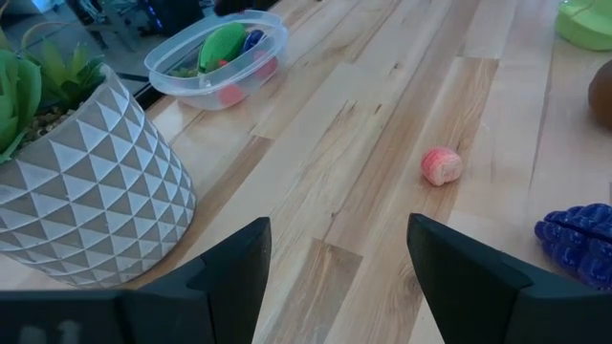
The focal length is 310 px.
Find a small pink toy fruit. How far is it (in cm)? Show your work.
Location: (441, 162)
Opposite edges: (421, 166), (461, 166)
Size in pixels = 461 - 421 = 40 px
Actual size ≈ 2.8 cm
Distance = focal length * actual size / size in pixels = 310 * 2.8 / 40 = 21.7 cm
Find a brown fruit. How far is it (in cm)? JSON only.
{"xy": [598, 109], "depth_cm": 22.9}
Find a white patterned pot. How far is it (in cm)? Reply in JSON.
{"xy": [98, 197], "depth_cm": 19.2}
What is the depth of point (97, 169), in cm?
18.5
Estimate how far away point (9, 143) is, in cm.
15.3
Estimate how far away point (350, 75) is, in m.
0.365
